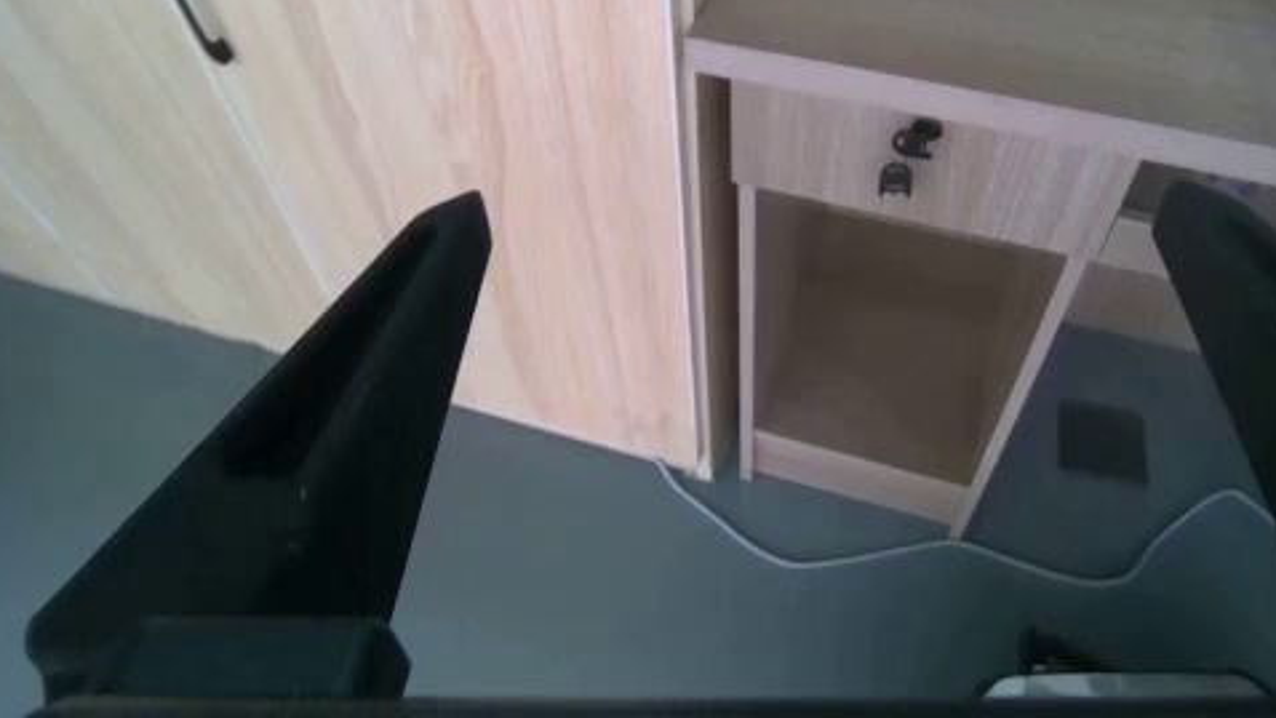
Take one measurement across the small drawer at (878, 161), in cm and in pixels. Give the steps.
Actual size ≈ 26.1 cm
Opposite edges: (732, 132), (1116, 210)
Size in the image = √((1116 − 732)² + (210 − 132)²) = 392 px
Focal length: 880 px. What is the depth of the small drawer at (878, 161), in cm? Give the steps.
Distance from the camera = focal length × actual size / size in the image = 880 × 26.1 / 392 = 58.6 cm
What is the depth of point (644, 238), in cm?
71.4
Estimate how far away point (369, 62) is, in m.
0.664
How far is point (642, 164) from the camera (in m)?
0.653
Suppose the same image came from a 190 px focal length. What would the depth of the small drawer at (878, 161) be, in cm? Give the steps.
Distance from the camera = focal length × actual size / size in the image = 190 × 26.1 / 392 = 12.7 cm
